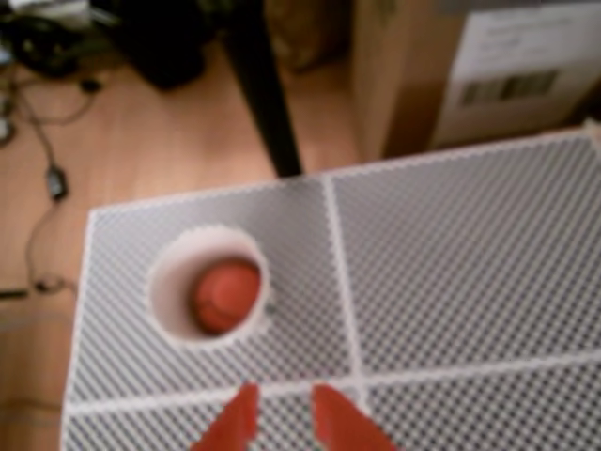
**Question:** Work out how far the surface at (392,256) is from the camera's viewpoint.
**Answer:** 12.8 inches

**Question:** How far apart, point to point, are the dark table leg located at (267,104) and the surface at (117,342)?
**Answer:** 10.7 inches

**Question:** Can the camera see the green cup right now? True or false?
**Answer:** false

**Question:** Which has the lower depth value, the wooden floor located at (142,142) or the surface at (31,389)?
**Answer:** the surface at (31,389)

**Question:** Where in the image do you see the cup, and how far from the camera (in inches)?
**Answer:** (169,281), 10.3 inches

